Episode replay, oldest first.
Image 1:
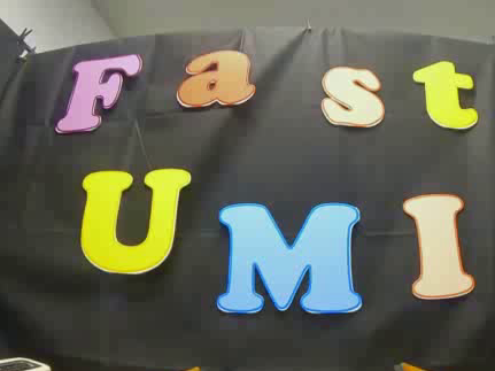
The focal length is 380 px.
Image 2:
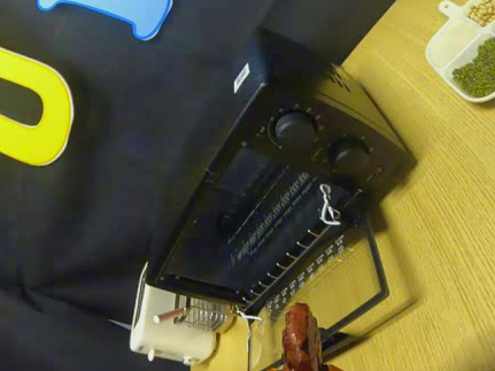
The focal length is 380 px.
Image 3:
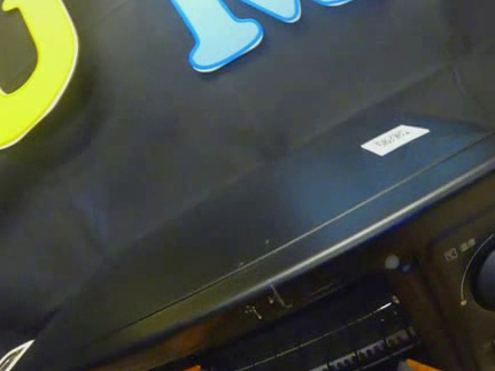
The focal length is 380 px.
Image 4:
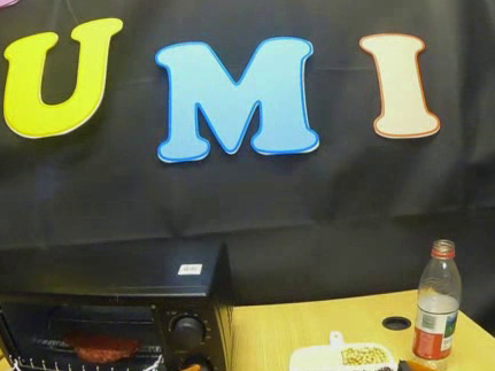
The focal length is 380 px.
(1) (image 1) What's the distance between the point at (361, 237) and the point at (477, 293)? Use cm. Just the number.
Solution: 33.3
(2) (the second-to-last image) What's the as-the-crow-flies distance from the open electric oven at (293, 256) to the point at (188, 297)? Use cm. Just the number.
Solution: 5.1
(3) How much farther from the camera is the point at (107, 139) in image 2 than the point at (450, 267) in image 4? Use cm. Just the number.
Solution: 37.4
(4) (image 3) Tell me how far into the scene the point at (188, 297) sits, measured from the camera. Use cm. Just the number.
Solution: 14.2
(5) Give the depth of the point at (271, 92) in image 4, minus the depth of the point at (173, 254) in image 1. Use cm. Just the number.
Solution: -14.7
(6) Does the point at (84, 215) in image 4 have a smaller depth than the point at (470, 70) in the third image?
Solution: No
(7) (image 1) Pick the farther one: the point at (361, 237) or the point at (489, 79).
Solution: point at (489, 79)
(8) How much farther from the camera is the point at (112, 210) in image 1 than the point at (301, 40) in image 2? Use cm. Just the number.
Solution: 34.8
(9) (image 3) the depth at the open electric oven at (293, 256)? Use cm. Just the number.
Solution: 12.1
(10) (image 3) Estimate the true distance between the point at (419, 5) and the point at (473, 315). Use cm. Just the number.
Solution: 48.6
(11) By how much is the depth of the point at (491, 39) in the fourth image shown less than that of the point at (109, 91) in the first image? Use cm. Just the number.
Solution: 35.6
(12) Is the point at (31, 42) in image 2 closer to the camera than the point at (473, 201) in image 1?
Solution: Yes
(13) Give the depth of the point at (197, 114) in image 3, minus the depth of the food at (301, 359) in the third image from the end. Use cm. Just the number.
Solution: 39.5
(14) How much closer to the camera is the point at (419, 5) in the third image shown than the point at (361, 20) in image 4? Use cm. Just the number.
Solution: 33.1
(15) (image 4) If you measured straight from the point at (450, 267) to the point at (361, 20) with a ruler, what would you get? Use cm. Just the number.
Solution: 65.6
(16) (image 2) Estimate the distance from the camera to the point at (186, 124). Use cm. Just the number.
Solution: 74.8
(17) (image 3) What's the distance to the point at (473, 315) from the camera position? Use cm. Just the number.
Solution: 11.1
